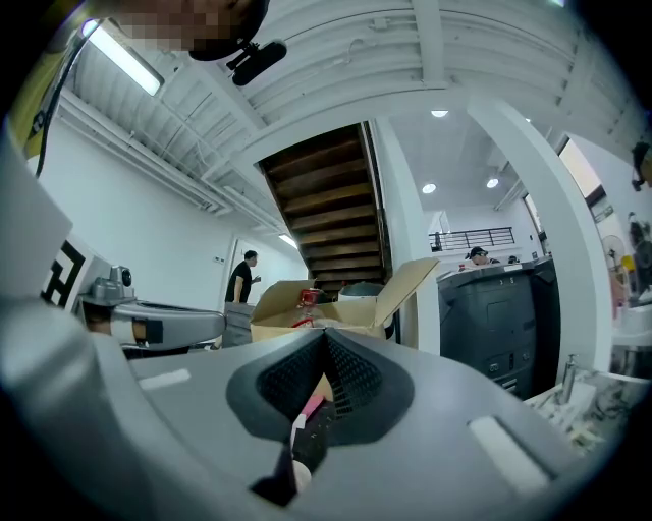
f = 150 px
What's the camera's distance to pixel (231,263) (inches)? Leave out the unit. 99.6
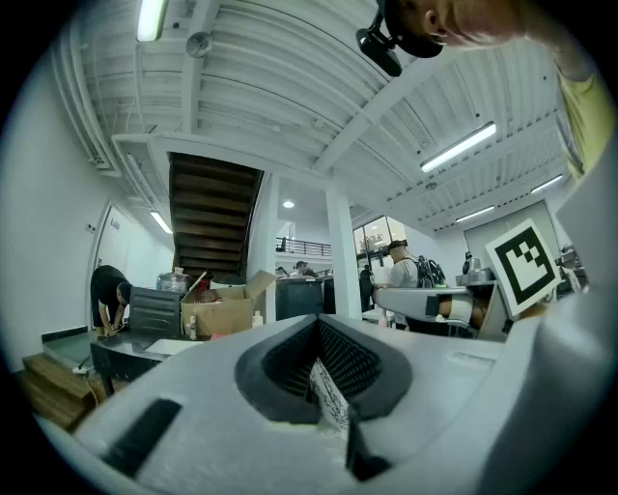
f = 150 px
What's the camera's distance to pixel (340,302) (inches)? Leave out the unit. 64.4
